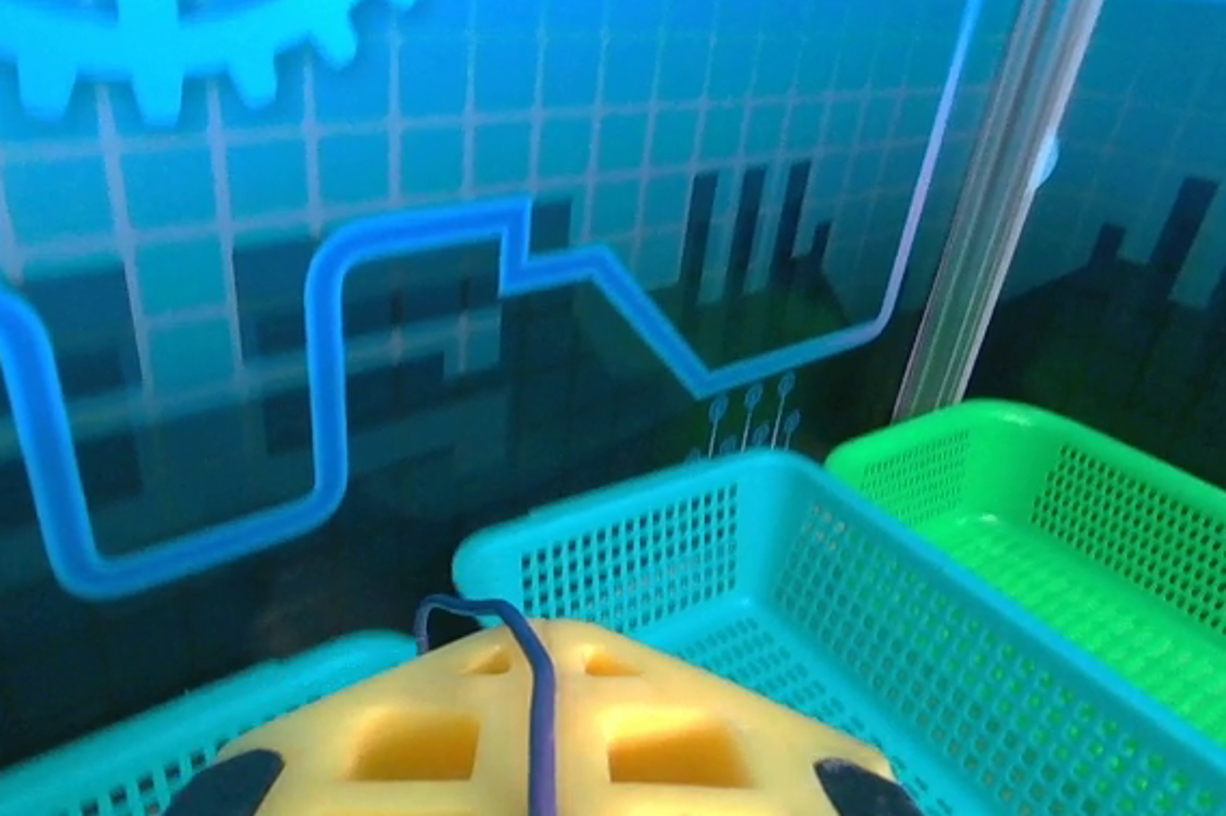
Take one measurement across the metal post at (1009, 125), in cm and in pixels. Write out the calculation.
Physical span: about 4.9 cm
Opposite edges: (985, 117), (1050, 139)
Apparent span = sqrt((1050 - 985)^2 + (139 - 117)^2) = 69 px
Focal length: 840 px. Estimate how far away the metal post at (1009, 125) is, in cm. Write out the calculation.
Depth = focal length * physical span / apparent span = 840 * 4.9 / 69 = 59.7 cm
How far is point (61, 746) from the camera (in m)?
0.379
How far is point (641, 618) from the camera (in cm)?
54.3
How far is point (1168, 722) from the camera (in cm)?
38.8
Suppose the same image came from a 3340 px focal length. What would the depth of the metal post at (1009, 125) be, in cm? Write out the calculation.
Depth = focal length * physical span / apparent span = 3340 * 4.9 / 69 = 237.2 cm
